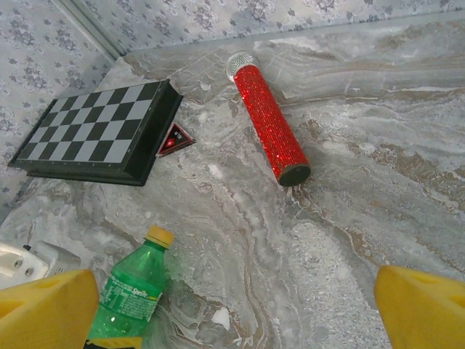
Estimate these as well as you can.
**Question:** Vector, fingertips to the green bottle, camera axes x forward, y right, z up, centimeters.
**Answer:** [18.7, -9.8, -7.2]

